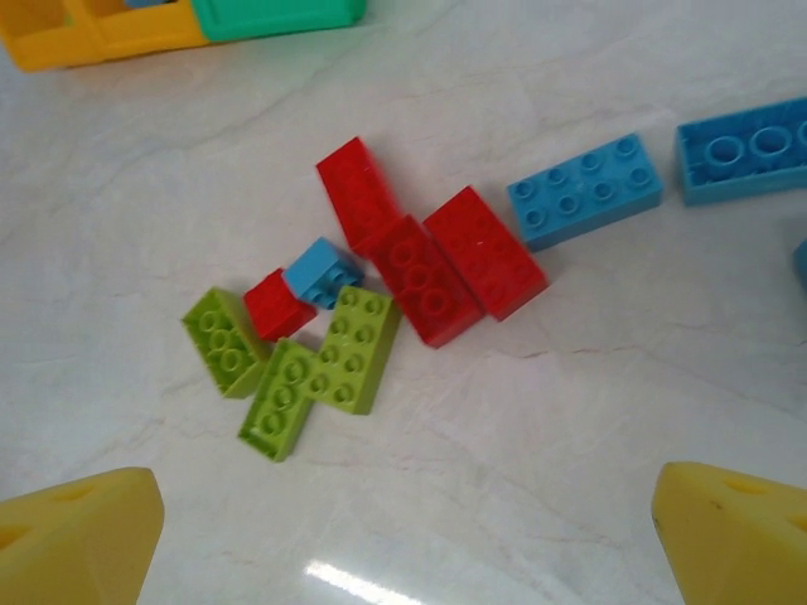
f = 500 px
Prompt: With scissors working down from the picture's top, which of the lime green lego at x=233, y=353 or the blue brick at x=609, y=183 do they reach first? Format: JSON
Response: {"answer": "the blue brick"}

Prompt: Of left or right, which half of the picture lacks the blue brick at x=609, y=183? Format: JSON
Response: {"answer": "left"}

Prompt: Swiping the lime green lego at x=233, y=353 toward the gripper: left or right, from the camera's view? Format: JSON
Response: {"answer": "right"}

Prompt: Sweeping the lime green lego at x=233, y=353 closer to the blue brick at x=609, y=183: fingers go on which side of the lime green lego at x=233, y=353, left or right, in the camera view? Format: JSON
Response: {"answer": "left"}

